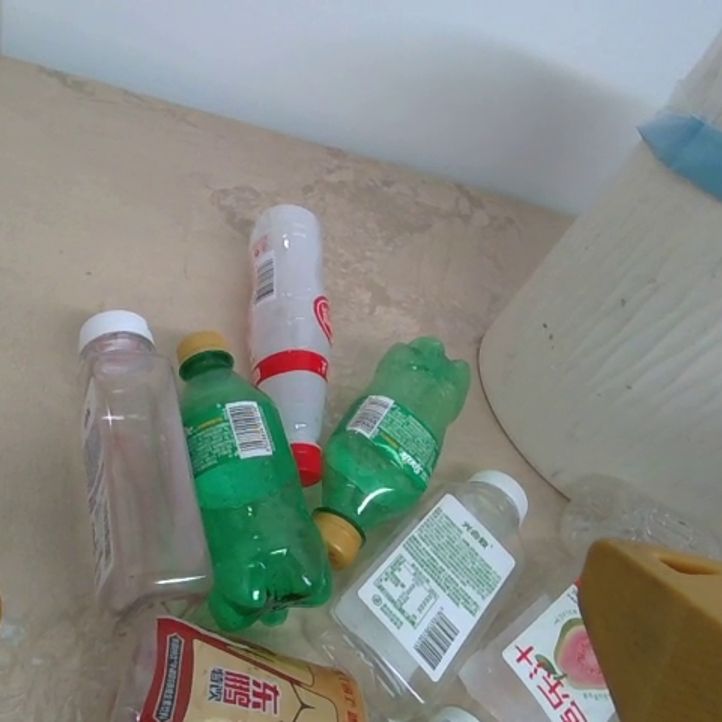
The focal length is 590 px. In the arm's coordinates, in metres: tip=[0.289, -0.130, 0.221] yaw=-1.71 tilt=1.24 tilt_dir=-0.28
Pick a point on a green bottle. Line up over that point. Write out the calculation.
Green bottle: at (265, 545)
Spot straight below the gripper: below the picture
Offset right in the picture: about 0.052 m
Offset up in the picture: about 0.079 m
Picture right, in the arm's axes = (cos(yaw), sin(yaw)) = (cos(-1.71), sin(-1.71)) = (-0.139, -0.990)
Picture up, in the arm's axes = (-sin(yaw), cos(yaw)) = (0.990, -0.139)
Move = offset right * picture right + offset up * picture up = 0.052 * (-0.139, -0.990) + 0.079 * (0.990, -0.139) = (0.071, -0.062) m
Target = tip + move = (0.289, -0.130) + (0.071, -0.062) = (0.360, -0.192) m
Length of the move = sqrt(0.071^2 + (-0.062)^2) = 0.094 m
Lined up before the move (within 0.02 m)? 0.094 >= 0.02, so no
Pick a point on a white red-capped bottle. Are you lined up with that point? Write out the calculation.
White red-capped bottle: at (289, 339)
Spot straight below the gripper: below the picture
Offset right in the picture: about 0.066 m
Offset up in the picture: about 0.219 m
Picture right, in the arm's axes = (cos(yaw), sin(yaw)) = (cos(-1.71), sin(-1.71)) = (-0.139, -0.990)
Picture up, in the arm's axes = (-sin(yaw), cos(yaw)) = (0.990, -0.139)
Move = offset right * picture right + offset up * picture up = 0.066 * (-0.139, -0.990) + 0.219 * (0.990, -0.139) = (0.208, -0.096) m
Target = tip + move = (0.289, -0.130) + (0.208, -0.096) = (0.497, -0.226) m
Length of the move = sqrt(0.208^2 + (-0.096)^2) = 0.229 m
Lined up (within 0.02 m)? 0.229 >= 0.02, so no
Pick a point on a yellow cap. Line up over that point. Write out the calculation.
Yellow cap: at (342, 540)
Spot straight below the gripper: below the picture
Offset right in the picture: about 0.101 m
Offset up in the picture: about 0.100 m
Picture right, in the arm's axes = (cos(yaw), sin(yaw)) = (cos(-1.71), sin(-1.71)) = (-0.139, -0.990)
Picture up, in the arm's axes = (-sin(yaw), cos(yaw)) = (0.990, -0.139)
Move = offset right * picture right + offset up * picture up = 0.101 * (-0.139, -0.990) + 0.100 * (0.990, -0.139) = (0.085, -0.114) m
Target = tip + move = (0.289, -0.130) + (0.085, -0.114) = (0.374, -0.244) m
Length of the move = sqrt(0.085^2 + (-0.114)^2) = 0.142 m
Lined up before the move (within 0.02 m)? 0.142 >= 0.02, so no
